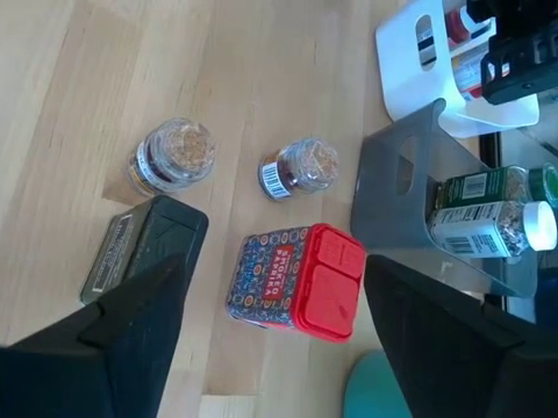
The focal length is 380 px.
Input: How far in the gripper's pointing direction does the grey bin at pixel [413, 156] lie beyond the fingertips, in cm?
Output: 21.7
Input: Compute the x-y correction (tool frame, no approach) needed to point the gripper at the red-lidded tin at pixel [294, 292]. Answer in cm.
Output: 1.9 right, then 6.8 down
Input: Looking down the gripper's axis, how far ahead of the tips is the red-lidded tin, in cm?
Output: 9.3
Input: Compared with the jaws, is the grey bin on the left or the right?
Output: right
